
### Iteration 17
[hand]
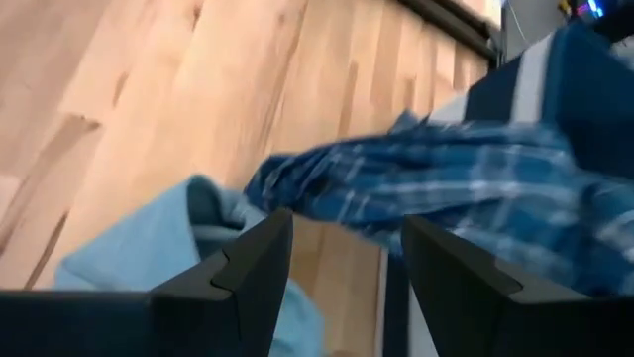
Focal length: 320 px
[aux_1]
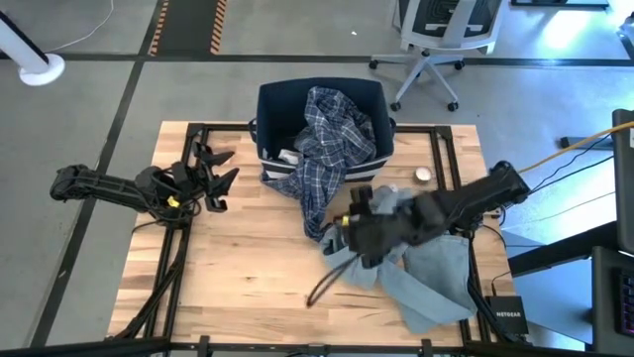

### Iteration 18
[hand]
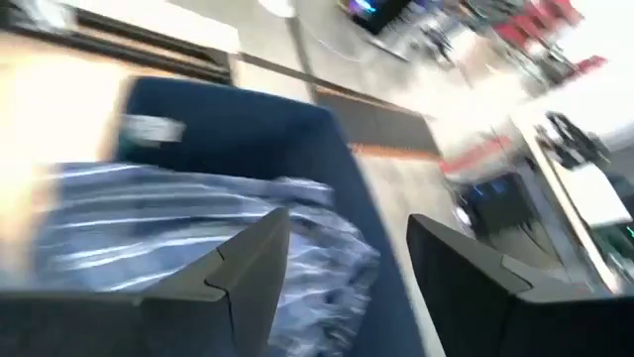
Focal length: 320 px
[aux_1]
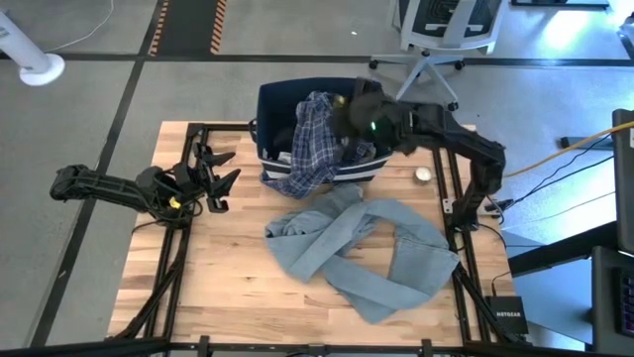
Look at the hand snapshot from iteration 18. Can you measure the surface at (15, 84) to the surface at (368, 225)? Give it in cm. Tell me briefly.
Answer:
I get 53.2 cm.
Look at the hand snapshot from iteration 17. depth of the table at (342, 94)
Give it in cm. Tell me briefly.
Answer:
About 48.3 cm from the camera.
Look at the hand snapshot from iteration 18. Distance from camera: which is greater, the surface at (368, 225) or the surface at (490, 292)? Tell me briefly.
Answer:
The surface at (368, 225) is deeper.
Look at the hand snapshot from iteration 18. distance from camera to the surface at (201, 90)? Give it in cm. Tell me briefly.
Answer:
The camera is 31.9 cm from the surface at (201, 90).
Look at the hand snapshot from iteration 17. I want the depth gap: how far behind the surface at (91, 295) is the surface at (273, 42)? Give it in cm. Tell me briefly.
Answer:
Looks like 41.4 cm.
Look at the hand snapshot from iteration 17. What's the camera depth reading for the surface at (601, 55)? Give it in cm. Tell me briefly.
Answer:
30.5 cm or so.
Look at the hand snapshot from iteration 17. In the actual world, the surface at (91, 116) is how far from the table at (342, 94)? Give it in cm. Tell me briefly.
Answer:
Looks like 31.7 cm.
